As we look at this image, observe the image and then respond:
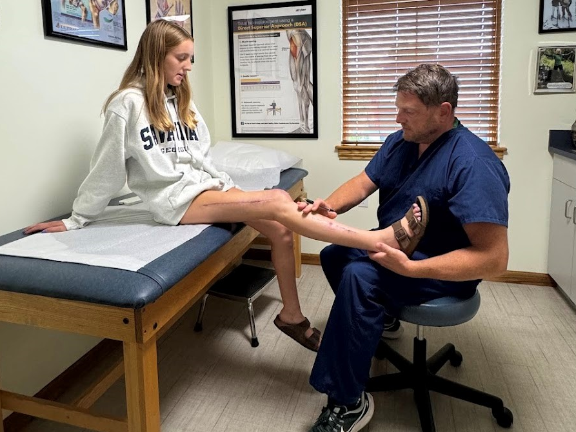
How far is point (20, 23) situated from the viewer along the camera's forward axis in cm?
174

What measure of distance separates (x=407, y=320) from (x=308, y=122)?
1.89m

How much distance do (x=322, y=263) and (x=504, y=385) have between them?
2.84 feet

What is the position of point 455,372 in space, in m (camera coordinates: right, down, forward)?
(0.69, 0.64, 2.07)

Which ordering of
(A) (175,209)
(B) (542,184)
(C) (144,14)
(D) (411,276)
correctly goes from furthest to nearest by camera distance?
1. (B) (542,184)
2. (C) (144,14)
3. (A) (175,209)
4. (D) (411,276)

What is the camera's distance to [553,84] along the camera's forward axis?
281 centimetres

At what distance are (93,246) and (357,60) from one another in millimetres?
2139

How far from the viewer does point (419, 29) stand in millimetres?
2964

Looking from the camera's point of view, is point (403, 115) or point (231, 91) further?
point (231, 91)

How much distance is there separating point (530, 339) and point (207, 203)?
163cm

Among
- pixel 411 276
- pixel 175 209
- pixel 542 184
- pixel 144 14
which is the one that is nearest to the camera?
pixel 411 276

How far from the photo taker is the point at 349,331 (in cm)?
154

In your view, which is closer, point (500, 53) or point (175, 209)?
point (175, 209)

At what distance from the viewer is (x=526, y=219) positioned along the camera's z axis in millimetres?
3009

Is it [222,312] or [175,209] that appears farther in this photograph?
[222,312]

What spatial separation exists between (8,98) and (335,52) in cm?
198

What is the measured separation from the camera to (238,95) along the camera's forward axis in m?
3.33

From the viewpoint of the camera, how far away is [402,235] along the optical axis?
1.60 m

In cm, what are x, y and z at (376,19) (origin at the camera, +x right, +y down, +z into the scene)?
(53, -118, 302)

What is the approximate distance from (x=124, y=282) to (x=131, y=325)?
11 cm

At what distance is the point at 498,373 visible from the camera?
6.78ft

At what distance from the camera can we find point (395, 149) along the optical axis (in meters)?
1.88

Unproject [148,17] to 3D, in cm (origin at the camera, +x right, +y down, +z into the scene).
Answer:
(-69, -98, 251)
